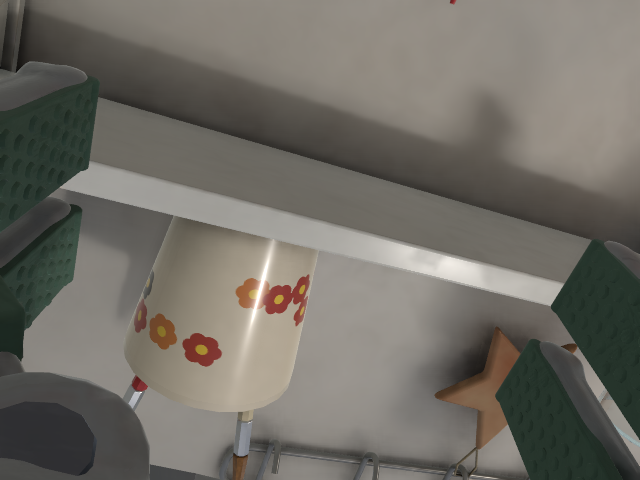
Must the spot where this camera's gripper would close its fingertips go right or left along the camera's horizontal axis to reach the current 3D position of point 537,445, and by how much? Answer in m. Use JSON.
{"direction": "right", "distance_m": 0.048}

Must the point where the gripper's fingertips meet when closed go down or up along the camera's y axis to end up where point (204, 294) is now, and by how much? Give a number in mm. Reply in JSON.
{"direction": "down", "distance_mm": 25}

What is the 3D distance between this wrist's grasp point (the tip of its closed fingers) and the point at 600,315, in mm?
61

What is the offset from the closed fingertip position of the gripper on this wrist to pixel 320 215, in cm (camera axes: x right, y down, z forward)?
(-0.1, -1.7, 15.5)

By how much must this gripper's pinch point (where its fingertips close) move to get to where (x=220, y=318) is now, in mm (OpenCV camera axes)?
(-55, 39, 168)

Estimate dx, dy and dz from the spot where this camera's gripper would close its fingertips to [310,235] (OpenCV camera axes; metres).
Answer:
(-0.006, -0.007, 0.151)

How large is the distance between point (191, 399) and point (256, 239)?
101 mm

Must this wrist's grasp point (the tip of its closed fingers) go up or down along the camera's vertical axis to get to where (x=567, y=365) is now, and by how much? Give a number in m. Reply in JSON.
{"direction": "down", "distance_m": 0.025}

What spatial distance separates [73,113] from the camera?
0.102 metres

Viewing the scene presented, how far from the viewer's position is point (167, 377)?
0.308 metres

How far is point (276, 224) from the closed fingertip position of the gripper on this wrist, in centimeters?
14.7

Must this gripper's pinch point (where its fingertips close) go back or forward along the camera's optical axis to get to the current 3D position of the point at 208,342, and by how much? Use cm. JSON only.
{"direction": "forward", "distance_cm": 17.1}

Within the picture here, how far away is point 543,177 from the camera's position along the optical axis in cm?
46.1

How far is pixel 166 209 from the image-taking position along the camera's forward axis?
0.857 feet

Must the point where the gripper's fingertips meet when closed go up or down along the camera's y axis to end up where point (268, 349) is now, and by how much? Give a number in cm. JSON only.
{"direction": "down", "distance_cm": 5.9}

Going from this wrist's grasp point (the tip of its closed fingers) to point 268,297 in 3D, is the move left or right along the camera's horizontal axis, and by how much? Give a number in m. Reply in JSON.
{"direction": "left", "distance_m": 0.030}

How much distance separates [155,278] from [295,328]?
0.286ft

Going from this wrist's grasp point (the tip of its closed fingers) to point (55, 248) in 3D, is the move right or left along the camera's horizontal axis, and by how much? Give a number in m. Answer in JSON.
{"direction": "left", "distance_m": 0.056}

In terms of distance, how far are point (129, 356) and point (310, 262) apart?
122 mm

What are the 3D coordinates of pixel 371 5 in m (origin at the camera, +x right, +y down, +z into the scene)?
(0.036, -0.164, 0.382)
